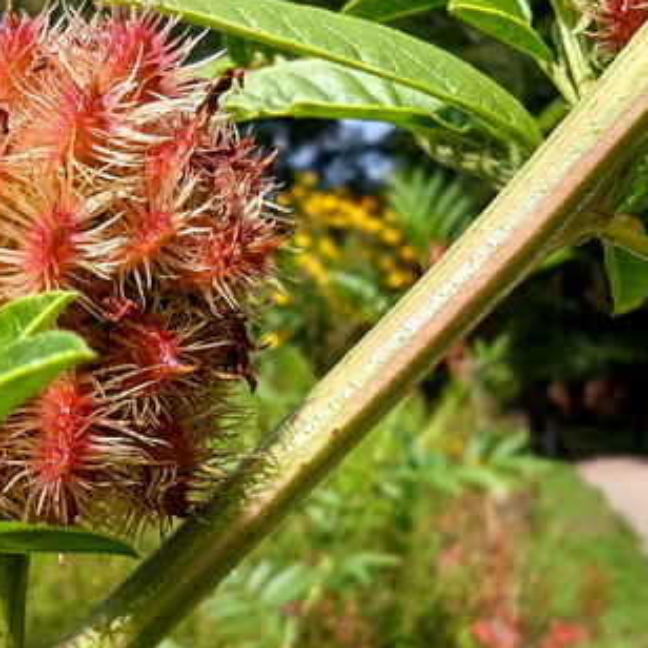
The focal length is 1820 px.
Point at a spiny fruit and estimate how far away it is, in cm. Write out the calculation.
Pixel: (76, 224)
Edges: (47, 13), (81, 518)
Size in pixels = √((81 - 47)² + (518 - 13)²) = 506 px
Physical size ≈ 3.9 cm
Distance = focal length × physical size / size in pixels = 1820 × 3.9 / 506 = 14.0 cm
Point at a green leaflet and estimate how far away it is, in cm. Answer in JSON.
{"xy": [352, 53], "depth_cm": 15.9}
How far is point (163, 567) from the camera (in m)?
0.135
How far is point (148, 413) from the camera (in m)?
0.140
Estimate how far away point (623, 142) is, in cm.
14.0
